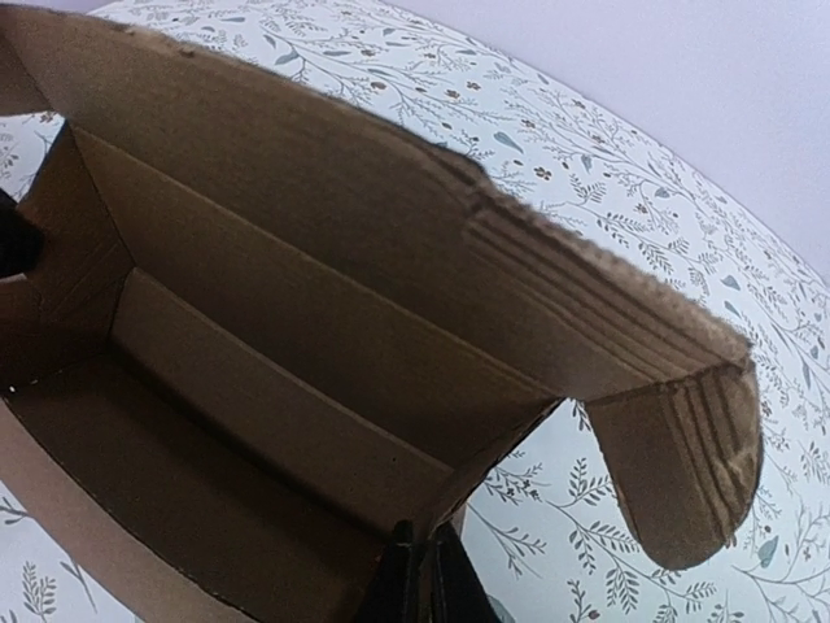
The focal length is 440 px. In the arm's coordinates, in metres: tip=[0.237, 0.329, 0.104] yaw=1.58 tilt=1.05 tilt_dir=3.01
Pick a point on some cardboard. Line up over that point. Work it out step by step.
Cardboard: at (287, 327)
Going straight down, the gripper lands at: (371, 555)
Offset right in the picture ≈ -0.038 m
Offset up in the picture ≈ 0.063 m
Picture right, in the arm's axes = (cos(yaw), sin(yaw)) = (cos(1.58), sin(1.58)) = (-0.009, 1.000)
Picture up, in the arm's axes = (-sin(yaw), cos(yaw)) = (-1.000, -0.009)
Move = offset right × picture right + offset up × picture up = -0.038 × (-0.009, 1.000) + 0.063 × (-1.000, -0.009) = (-0.063, -0.039) m
Target = tip + move = (0.237, 0.329) + (-0.063, -0.039) = (0.174, 0.290) m
Distance to move = √((-0.063)² + (-0.039)²) = 0.074 m
Already lined up (within 0.02 m)? 0.074 ≥ 0.02, so no
